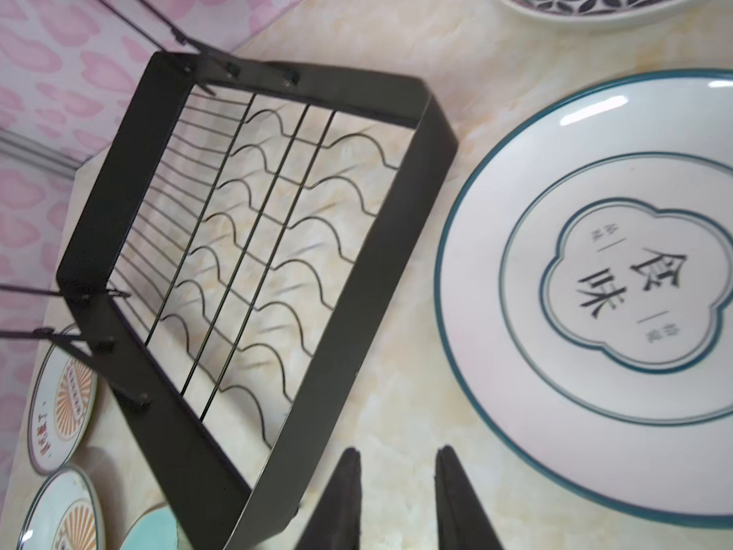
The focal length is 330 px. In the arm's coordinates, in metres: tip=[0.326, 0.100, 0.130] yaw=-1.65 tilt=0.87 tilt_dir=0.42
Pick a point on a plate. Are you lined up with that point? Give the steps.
Plate: pixel (658, 304)
Spot straight below the gripper: (487, 425)
Offset right in the image ≈ 0.085 m
Offset up in the image ≈ 0.058 m
Image right, in the arm's axes = (cos(yaw), sin(yaw)) = (cos(-1.65), sin(-1.65)) = (-0.079, -0.997)
Image up, in the arm's axes = (-sin(yaw), cos(yaw)) = (0.997, -0.079)
Move = offset right × image right + offset up × image up = 0.085 × (-0.079, -0.997) + 0.058 × (0.997, -0.079) = (0.051, -0.089) m
New position = tip + move = (0.326, 0.100) + (0.051, -0.089) = (0.377, 0.011) m
Distance to move = √(0.051² + (-0.089)²) = 0.103 m
Lined up (within 0.02 m)? 0.103 ≥ 0.02, so no
